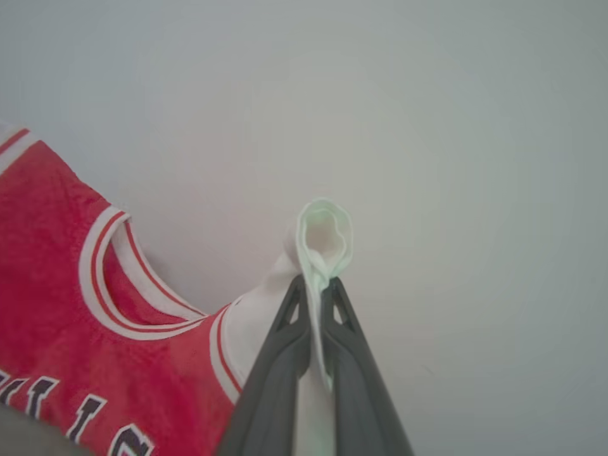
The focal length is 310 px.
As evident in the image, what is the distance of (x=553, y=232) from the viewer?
19.4 cm

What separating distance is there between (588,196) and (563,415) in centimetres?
18.0

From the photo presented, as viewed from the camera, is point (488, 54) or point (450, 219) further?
point (450, 219)

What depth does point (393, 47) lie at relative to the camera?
0.200m

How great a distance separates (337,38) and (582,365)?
0.289 meters

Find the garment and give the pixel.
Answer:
[8, 253]

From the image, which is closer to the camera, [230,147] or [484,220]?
[484,220]

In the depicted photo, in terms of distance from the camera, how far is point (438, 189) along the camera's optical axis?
0.215 meters

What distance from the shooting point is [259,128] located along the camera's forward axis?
0.257m

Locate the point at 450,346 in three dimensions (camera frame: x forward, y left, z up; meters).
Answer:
(0.249, -0.122, -0.099)

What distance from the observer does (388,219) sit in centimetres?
23.6

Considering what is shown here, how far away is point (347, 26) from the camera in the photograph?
0.680 feet

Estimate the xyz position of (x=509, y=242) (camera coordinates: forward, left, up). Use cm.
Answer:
(20.7, -14.0, -1.0)

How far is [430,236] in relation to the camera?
227 mm

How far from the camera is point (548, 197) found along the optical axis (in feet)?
0.624

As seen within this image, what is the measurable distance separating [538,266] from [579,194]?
5.2 centimetres

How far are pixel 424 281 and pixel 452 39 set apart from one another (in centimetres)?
16.2

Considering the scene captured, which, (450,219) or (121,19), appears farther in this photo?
(121,19)
